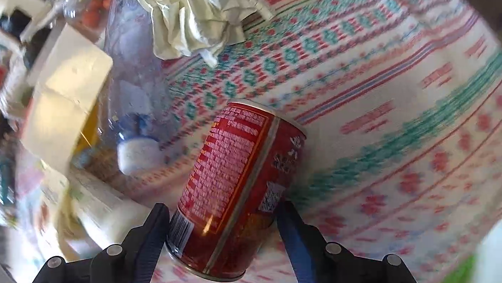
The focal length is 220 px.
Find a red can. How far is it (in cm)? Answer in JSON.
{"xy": [240, 170], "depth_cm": 9.5}
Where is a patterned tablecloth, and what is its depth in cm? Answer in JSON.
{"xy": [383, 84], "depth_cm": 11.2}
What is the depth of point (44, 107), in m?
0.14
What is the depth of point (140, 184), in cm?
18.5
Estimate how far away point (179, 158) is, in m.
0.17
